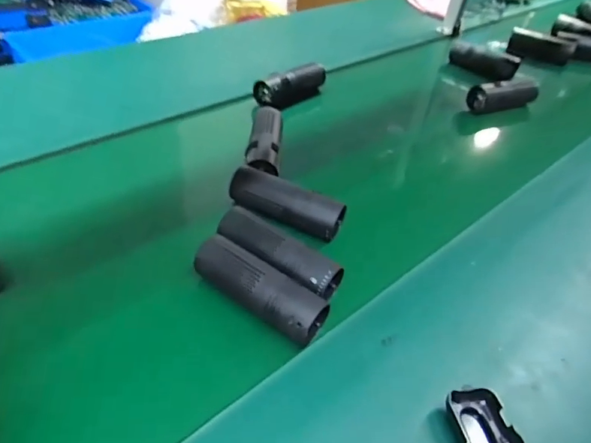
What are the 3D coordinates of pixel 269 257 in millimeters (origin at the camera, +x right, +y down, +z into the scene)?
(-32, 43, 547)

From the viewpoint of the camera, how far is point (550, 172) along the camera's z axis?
780 millimetres

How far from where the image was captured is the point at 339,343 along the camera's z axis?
53.3 centimetres

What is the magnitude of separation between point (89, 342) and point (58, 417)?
3.50 inches

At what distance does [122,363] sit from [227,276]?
0.185 meters

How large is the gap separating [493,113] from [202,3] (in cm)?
132.4

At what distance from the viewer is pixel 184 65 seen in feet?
3.378

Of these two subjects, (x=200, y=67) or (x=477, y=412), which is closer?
(x=477, y=412)

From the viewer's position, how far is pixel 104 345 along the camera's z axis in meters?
0.562

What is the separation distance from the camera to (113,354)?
1.840ft

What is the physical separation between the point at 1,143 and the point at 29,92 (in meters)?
0.129

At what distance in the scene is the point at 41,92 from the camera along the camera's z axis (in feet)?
2.666

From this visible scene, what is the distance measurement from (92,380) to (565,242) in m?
0.681

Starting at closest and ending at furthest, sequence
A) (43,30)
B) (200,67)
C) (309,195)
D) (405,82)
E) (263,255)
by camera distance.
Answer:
(263,255) < (309,195) < (200,67) < (405,82) < (43,30)

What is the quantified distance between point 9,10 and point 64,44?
0.182 metres

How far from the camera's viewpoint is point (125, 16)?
1.827 metres

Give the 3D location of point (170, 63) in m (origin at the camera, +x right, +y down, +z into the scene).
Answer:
(-0.285, -0.360, 1.022)

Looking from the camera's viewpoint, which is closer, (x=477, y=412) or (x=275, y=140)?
(x=477, y=412)

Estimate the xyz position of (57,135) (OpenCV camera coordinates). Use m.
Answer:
(-0.419, -0.151, 0.783)

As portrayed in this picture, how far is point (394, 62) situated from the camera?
1.202 m

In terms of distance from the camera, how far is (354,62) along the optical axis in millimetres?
1149

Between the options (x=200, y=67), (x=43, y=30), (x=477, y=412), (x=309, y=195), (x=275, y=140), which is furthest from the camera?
(x=43, y=30)

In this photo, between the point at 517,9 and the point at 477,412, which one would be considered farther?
the point at 517,9
